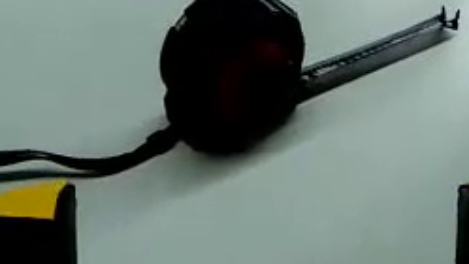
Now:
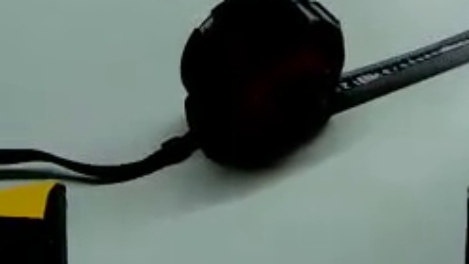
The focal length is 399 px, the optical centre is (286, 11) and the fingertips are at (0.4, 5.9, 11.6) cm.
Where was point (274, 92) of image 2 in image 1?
[246, 78]
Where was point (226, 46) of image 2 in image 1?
[200, 40]
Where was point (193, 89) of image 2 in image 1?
[171, 85]
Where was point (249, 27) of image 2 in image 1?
[219, 21]
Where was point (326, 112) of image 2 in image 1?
[293, 101]
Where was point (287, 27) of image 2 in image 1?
[252, 19]
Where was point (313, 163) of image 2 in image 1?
[285, 146]
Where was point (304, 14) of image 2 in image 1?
[266, 7]
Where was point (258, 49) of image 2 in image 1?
[230, 39]
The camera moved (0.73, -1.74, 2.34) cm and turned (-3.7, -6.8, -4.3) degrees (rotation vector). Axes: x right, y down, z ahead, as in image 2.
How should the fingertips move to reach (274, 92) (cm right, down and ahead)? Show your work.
Same point in image 1: (246, 78)
Lens distortion: small
With the camera's turn undone = (246, 78) rotated by (3.7, 6.8, 4.3) degrees = (290, 50)
Disparity in y = 50 - 92 = -42 px
Pixels from centre = 50 - 11 = 39 px
Depth = (focal length * move down - pixels from centre * move ahead) / disparity = (399 * (-1.74) - 39 * 2.34) / (-42) = (-694.26 - 91.26) / (-42) = -785.52 / (-42) = 18.7 cm
Right of the camera = (x - centre x) * depth / focal length = (274 - 286) * 18.7 / 399 = -0.6 cm
Down from the camera = (y - centre y) * depth / focal length = (92 - 11) * 18.7 / 399 = 3.8 cm
Offset = (right, down, depth) - fingertips = (-0.6, 3.8, 18.7) - (0.4, 5.9, 11.6) = (-1.0, -2.1, 7.1) cm
Is that point where the fingertips would close? no
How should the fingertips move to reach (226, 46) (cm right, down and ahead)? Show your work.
Same point in image 1: (200, 40)
Lens distortion: small
With the camera's turn undone = (200, 40) rotated by (3.7, 6.8, 4.3) degrees = (248, 9)
Disparity in y = 9 - 46 = -37 px
Pixels from centre = 9 - 11 = -2 px
Depth = (focal length * move down - pixels from centre * move ahead) / disparity = (399 * (-1.74) - (-2) * 2.34) / (-37) = (-694.26 - (-4.68)) / (-37) = -689.58 / (-37) = 18.6 cm
Right of the camera = (x - centre x) * depth / focal length = (226 - 286) * 18.6 / 399 = -2.8 cm
Down from the camera = (y - centre y) * depth / focal length = (46 - 11) * 18.6 / 399 = 1.6 cm
Offset = (right, down, depth) - fingertips = (-2.8, 1.6, 18.6) - (0.4, 5.9, 11.6) = (-3.2, -4.3, 7.0) cm
Is that point where the fingertips would close? no
